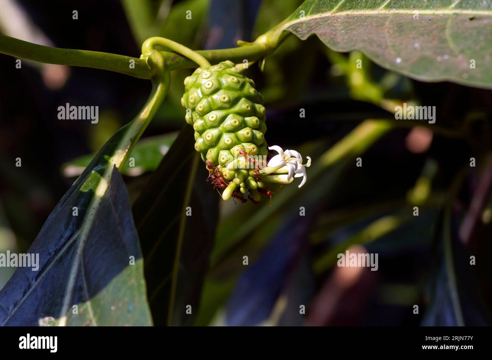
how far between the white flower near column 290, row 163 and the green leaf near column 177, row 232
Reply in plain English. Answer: roughly 9.1 centimetres
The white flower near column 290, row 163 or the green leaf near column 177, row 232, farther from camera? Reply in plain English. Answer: Probably the green leaf.
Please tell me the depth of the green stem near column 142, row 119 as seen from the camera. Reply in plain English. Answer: The camera is 29.9 centimetres from the green stem near column 142, row 119.
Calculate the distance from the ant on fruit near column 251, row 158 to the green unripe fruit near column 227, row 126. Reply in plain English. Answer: Roughly 1.6 centimetres in a straight line.
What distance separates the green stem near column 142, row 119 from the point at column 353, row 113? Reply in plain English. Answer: Estimated: 16.3 centimetres.
